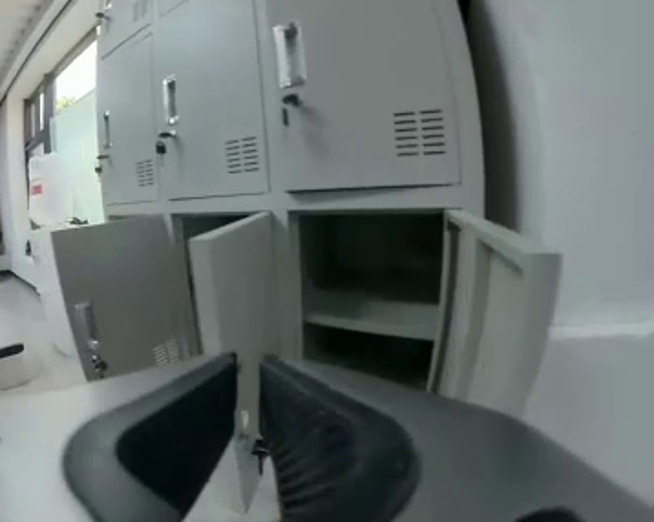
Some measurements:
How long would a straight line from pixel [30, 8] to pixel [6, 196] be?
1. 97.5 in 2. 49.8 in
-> 1
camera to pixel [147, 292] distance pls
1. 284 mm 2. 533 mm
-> 2
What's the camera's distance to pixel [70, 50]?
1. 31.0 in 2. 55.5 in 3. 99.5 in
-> 2
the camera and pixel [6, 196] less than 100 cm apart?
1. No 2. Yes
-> 1
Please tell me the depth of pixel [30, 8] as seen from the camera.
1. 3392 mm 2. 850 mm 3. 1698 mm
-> 2
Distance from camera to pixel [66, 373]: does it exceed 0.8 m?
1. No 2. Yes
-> 2
